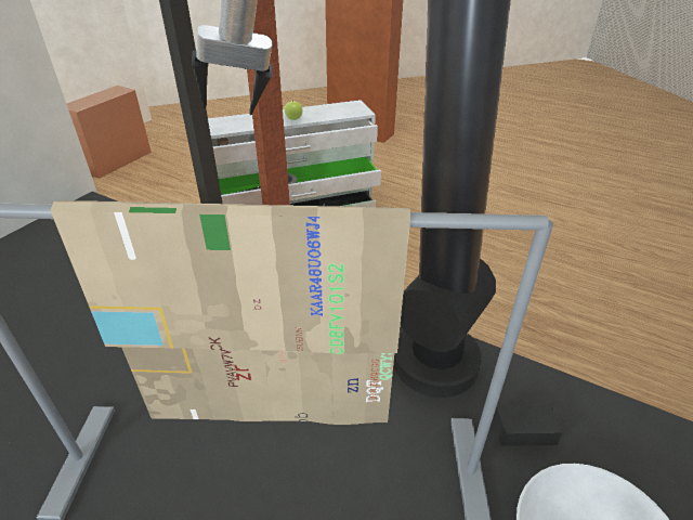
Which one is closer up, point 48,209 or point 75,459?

Point 48,209.

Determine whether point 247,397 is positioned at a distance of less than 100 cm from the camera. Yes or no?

Yes.

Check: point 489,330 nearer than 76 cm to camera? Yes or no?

No.

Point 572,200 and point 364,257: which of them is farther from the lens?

Point 572,200.

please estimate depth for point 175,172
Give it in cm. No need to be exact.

Roughly 258 cm.

